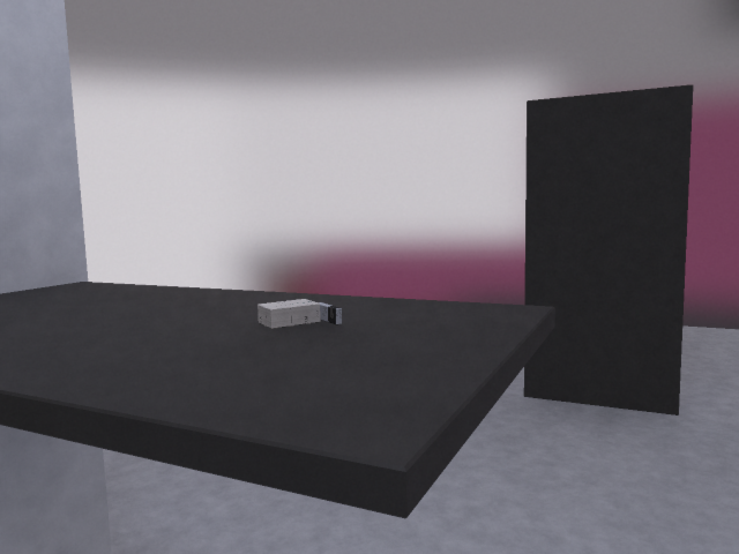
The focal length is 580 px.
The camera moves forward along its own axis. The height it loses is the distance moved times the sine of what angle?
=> 7 deg
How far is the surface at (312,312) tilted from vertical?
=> 0 deg
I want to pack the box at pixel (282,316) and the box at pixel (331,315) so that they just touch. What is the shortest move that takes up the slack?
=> 0.6cm
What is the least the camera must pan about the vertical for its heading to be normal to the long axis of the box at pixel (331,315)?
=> 58 deg
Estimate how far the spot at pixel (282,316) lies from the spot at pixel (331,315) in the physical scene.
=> 5.8cm
